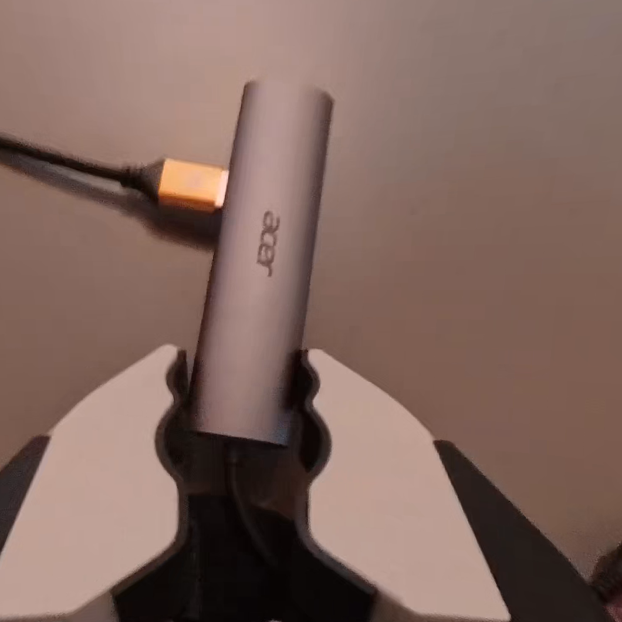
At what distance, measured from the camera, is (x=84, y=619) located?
53 millimetres

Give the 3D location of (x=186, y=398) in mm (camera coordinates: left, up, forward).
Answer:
(35, -24, 122)

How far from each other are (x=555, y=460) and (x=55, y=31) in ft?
0.707

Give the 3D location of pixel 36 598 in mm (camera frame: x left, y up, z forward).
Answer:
(37, -39, 54)

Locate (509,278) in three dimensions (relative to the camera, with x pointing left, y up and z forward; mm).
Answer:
(-66, 9, 179)

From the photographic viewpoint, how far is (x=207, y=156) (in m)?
0.160

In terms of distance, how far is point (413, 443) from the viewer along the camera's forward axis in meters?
0.094

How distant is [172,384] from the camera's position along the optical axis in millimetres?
108

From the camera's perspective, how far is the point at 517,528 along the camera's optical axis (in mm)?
76

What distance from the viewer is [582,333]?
0.597ft

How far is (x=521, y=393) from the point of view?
0.556ft

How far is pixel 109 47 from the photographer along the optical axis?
160 mm

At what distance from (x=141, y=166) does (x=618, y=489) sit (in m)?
0.189

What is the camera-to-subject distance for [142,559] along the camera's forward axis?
0.202 ft
